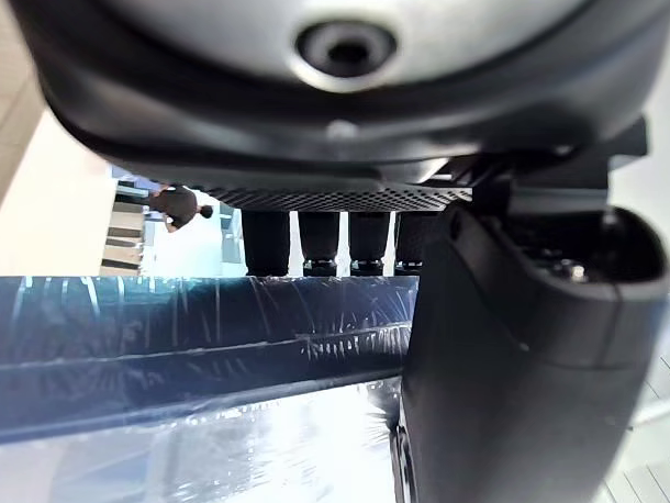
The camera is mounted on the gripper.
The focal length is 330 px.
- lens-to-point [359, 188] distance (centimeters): 6
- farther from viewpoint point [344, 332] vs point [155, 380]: point [344, 332]
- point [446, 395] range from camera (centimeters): 6
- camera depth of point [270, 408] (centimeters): 8
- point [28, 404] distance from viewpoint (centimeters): 7
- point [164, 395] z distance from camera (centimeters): 7
